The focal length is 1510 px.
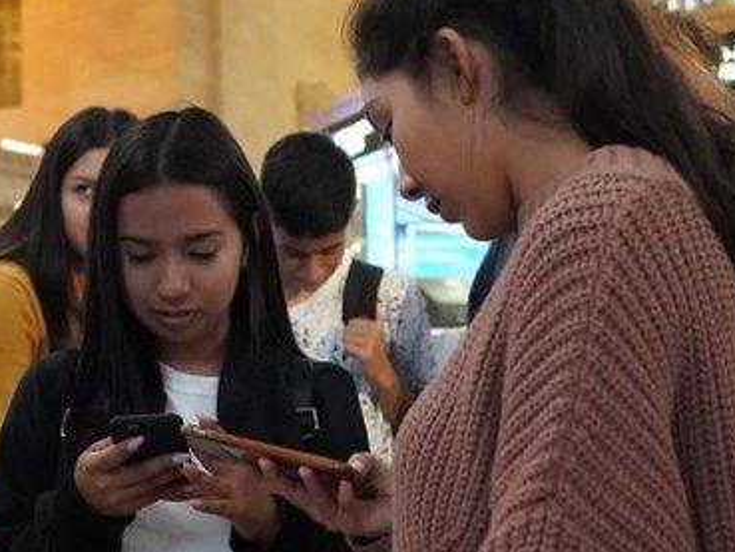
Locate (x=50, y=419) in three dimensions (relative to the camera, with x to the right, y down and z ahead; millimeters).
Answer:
(-472, 214, 2275)

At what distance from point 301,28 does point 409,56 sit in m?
21.9

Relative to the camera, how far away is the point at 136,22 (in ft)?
65.8

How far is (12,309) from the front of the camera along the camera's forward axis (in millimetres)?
3043

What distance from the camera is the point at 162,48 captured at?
65.1ft

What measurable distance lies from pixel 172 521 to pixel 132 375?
0.73 ft

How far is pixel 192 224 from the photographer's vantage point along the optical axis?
228cm

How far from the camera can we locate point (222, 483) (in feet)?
6.26

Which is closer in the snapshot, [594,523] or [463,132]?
[594,523]

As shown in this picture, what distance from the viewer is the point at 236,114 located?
20.6 m

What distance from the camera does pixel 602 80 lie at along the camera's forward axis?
1.30 m

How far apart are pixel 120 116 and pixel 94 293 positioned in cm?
127

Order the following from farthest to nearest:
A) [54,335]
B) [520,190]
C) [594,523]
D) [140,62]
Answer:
[140,62] → [54,335] → [520,190] → [594,523]

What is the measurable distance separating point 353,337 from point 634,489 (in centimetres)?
275

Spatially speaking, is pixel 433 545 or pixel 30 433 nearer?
pixel 433 545

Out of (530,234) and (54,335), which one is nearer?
(530,234)

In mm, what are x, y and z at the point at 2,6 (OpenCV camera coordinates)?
(-5265, -3894, 22077)

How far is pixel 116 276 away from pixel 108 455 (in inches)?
18.8

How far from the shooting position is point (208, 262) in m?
2.30

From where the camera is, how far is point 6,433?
7.56ft

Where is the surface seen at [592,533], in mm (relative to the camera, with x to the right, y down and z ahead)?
(168, 191, 1115)

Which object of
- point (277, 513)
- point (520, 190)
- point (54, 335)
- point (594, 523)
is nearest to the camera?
point (594, 523)

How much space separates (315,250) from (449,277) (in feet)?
8.23
